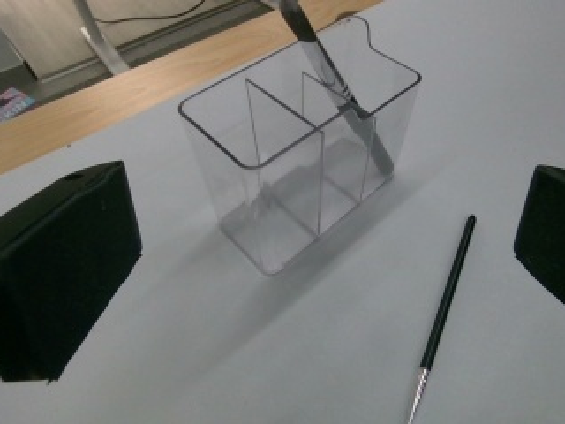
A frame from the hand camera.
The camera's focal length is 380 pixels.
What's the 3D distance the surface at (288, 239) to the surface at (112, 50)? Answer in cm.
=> Around 157.9cm.
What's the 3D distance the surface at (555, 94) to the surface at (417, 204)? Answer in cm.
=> Around 19.2cm.
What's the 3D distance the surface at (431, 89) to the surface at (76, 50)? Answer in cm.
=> Around 166.9cm.
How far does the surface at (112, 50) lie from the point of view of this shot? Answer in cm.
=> Around 151.3cm.
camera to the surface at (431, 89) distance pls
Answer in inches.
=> Around 13.5in.
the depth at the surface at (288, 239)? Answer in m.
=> Around 0.229m.
